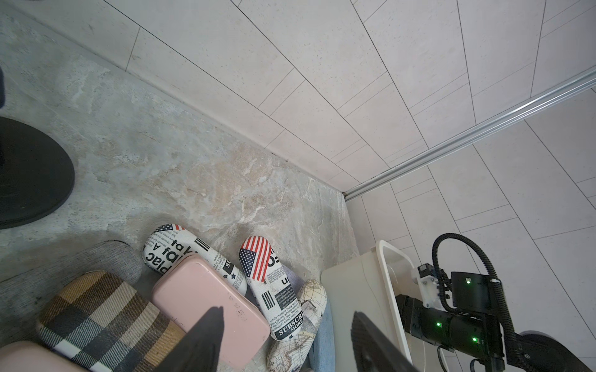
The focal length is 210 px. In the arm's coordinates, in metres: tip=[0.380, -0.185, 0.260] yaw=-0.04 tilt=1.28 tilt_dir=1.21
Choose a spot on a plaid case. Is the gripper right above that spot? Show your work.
Plaid case: pixel (100, 324)
Spot straight below the gripper: (144, 343)
Gap right in the image ≈ -0.042 m
Gap up in the image ≈ 0.010 m
Image right, in the arm's axes = (cos(yaw), sin(yaw)) = (cos(-0.04), sin(-0.04)) = (0.999, -0.040)
Image up, in the arm's axes = (-sin(yaw), cos(yaw)) = (0.040, 0.999)
Move = gap right × image right + gap up × image up = -0.042 × (0.999, -0.040) + 0.010 × (0.040, 0.999) = (-0.042, 0.012) m
Target = tip + move = (0.380, -0.185) + (-0.042, 0.012) = (0.338, -0.173) m
Distance to move = √((-0.042)² + 0.012²) = 0.044 m
Lined up (within 0.02 m)? 0.044 ≥ 0.02, so no
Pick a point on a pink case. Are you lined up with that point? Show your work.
Pink case: pixel (191, 288)
Spot straight below the gripper: (144, 343)
Gap right in the image ≈ 0.030 m
Gap up in the image ≈ 0.053 m
Image right, in the arm's axes = (cos(yaw), sin(yaw)) = (cos(-0.04), sin(-0.04)) = (0.999, -0.040)
Image up, in the arm's axes = (-sin(yaw), cos(yaw)) = (0.040, 0.999)
Move = gap right × image right + gap up × image up = 0.030 × (0.999, -0.040) + 0.053 × (0.040, 0.999) = (0.032, 0.052) m
Target = tip + move = (0.380, -0.185) + (0.032, 0.052) = (0.412, -0.133) m
Distance to move = √(0.032² + 0.052²) = 0.061 m
Lined up (within 0.02 m)? 0.061 ≥ 0.02, so no
